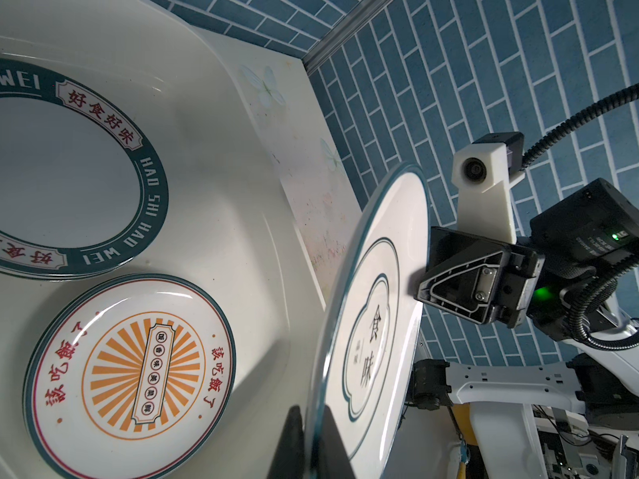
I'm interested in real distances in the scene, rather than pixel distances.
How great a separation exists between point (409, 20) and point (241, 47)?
1.343 feet

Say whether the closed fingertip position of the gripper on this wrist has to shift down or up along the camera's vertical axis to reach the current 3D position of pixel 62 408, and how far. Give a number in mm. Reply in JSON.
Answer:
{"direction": "down", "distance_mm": 68}

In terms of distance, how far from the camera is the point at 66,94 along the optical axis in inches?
10.09

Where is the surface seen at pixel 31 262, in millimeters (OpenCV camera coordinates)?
(-233, 17, 205)

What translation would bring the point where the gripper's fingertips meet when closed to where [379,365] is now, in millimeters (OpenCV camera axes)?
(42, 15, 74)

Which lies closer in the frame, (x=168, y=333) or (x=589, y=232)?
(x=589, y=232)

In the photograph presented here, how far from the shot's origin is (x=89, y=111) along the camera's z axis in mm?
268

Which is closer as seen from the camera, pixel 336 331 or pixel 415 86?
pixel 336 331

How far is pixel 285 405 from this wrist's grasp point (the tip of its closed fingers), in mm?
283

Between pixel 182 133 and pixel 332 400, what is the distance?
375 mm

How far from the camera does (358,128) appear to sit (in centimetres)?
80.6

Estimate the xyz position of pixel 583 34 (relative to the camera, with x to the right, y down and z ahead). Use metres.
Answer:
(0.495, -0.359, 0.563)

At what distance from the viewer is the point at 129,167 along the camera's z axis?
0.29m

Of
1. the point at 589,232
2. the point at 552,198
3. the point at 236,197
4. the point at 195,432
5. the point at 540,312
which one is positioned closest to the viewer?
the point at 589,232

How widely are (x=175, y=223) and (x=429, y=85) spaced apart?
0.67 m

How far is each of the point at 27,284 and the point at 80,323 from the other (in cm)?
4.9

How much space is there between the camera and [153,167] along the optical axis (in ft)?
0.99

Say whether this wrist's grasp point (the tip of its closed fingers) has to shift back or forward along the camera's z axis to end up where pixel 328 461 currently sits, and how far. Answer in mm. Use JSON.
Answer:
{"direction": "back", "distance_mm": 27}

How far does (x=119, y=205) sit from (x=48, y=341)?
130mm

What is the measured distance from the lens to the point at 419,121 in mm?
727

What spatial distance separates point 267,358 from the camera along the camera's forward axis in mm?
382

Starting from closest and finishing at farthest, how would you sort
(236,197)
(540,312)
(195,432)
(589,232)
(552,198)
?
(589,232)
(195,432)
(540,312)
(236,197)
(552,198)

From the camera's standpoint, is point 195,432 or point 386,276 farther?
point 195,432

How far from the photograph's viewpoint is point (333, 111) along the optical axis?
82.4 cm

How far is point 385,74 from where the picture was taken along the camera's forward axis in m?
0.73

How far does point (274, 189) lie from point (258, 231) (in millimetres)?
63

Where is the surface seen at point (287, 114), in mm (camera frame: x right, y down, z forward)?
(-73, -255, 612)
